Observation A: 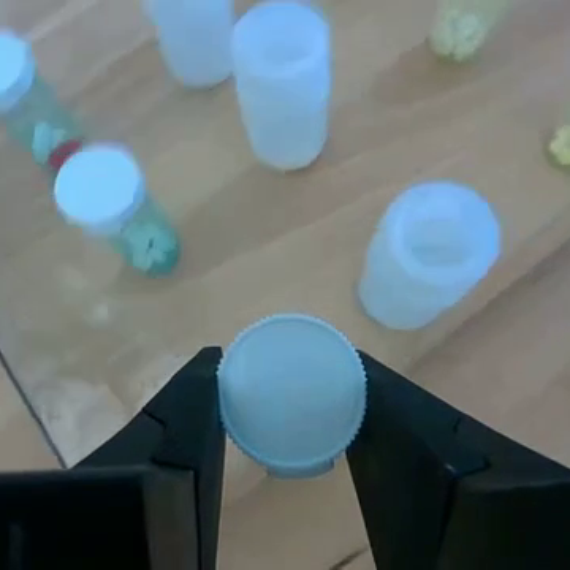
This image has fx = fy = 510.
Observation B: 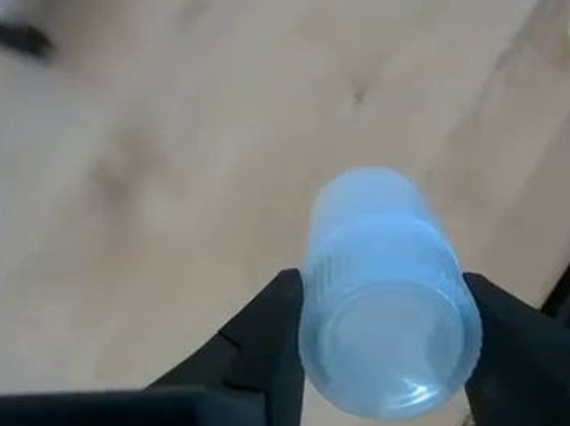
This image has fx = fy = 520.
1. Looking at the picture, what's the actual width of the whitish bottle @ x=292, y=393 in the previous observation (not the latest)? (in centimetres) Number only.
3
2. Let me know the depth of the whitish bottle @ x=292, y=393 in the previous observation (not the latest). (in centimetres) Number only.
9
